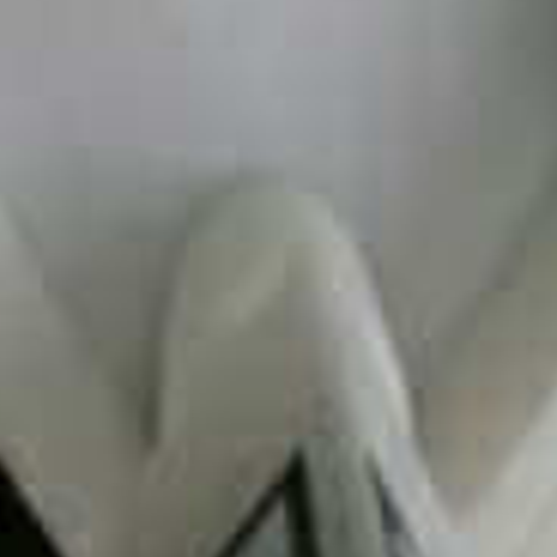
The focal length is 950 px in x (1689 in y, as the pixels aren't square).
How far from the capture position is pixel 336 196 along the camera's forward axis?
14.7 cm

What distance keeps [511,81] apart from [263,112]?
1.45 inches

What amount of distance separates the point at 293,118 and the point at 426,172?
2.1cm

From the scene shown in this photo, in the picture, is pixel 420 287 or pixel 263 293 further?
pixel 420 287

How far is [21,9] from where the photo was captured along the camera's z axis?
0.14 metres

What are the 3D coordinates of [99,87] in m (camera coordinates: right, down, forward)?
(-0.027, -0.016, 0.141)

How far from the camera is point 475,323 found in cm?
15.0

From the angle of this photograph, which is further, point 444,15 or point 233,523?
point 444,15

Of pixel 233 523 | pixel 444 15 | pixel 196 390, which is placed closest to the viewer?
pixel 233 523

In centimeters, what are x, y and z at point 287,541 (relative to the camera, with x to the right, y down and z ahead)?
(0.1, 1.4, 8.8)

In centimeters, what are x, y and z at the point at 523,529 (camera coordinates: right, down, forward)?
(3.3, 1.9, 13.0)

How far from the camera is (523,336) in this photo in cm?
13.8

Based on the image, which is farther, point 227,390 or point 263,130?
point 263,130

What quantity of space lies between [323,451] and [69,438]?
0.05 m

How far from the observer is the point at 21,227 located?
0.14m

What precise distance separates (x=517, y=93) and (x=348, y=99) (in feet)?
0.08

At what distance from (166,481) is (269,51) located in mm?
46

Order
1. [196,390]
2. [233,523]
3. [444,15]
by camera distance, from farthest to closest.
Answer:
[444,15] > [196,390] > [233,523]

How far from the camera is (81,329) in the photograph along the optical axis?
147 mm

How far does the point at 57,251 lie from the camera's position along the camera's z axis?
0.14 meters

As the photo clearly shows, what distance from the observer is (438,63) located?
145mm

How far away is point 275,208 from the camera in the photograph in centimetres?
13.7
